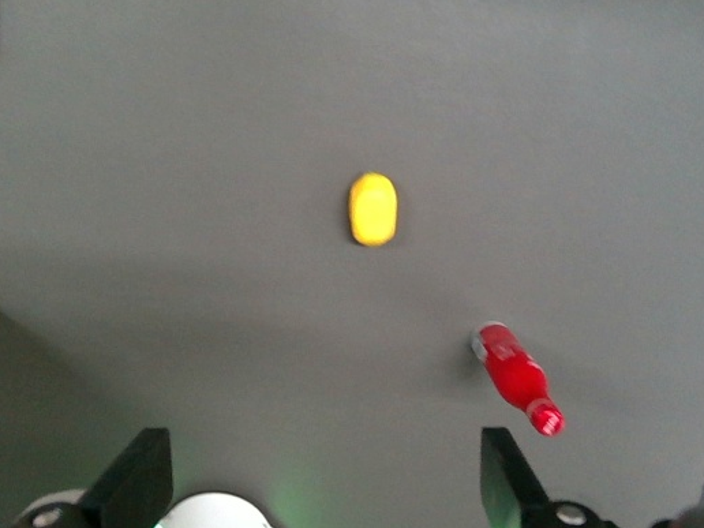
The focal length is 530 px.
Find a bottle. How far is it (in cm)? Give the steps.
Location: (517, 378)
Edges: (499, 393), (539, 366)
Size in pixels = √((539 - 499)² + (393 - 366)²) = 48 px
Real size ≈ 4.9 cm
Distance = focal length × real size / size in pixels = 530 × 4.9 / 48 = 54.1 cm
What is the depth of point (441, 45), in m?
0.565
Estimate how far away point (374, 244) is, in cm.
58.9
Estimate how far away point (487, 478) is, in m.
0.127
